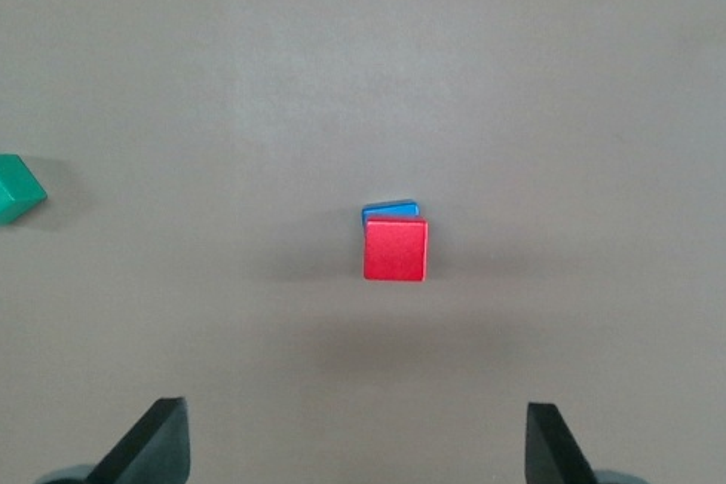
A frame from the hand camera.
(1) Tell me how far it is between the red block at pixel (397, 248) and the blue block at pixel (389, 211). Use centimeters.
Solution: ~5.1 cm
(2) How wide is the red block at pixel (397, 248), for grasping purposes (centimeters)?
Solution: ~4.9 cm
